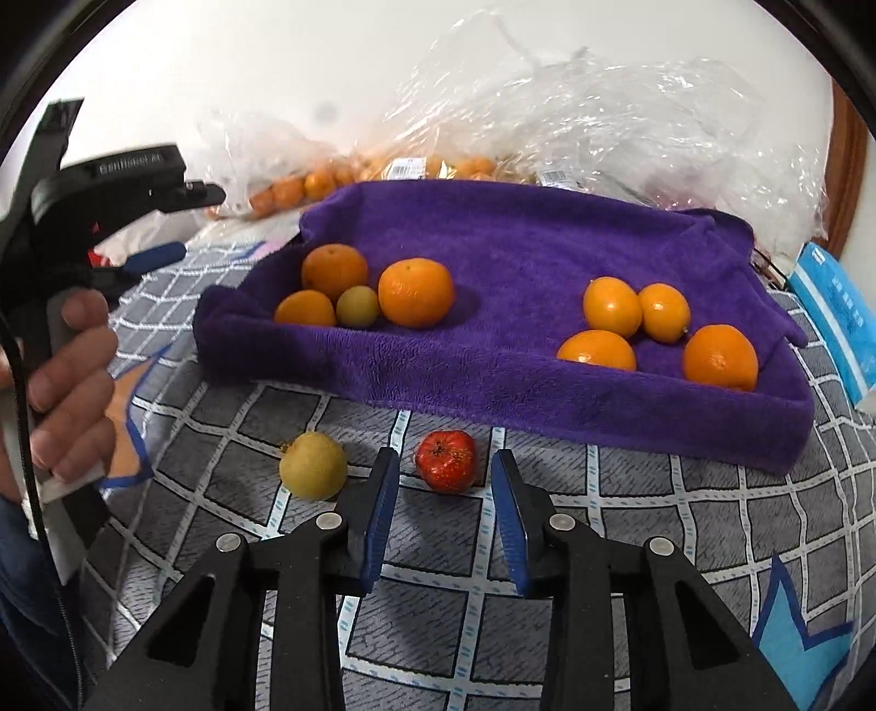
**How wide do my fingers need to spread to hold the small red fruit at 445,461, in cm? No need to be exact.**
2 centimeters

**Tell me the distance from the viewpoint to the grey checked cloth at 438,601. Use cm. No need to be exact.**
10 centimeters

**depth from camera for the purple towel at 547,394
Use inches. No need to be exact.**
5 inches

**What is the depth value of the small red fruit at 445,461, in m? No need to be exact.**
0.12 meters

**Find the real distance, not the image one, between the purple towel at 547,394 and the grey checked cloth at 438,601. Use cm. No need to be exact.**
9 centimeters

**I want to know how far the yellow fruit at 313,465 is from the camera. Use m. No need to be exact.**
0.11 meters

